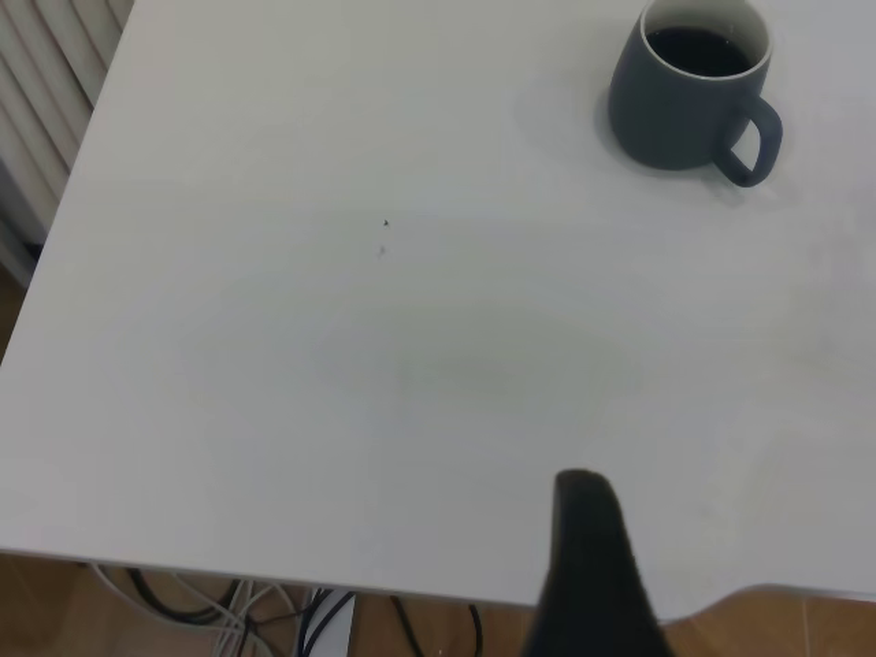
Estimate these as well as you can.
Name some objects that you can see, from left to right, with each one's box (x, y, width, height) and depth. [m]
white radiator: [0, 0, 134, 285]; 0.791 m
black cable: [126, 568, 114, 58]; 1.366 m
dark gray mug: [608, 0, 175, 186]; 0.536 m

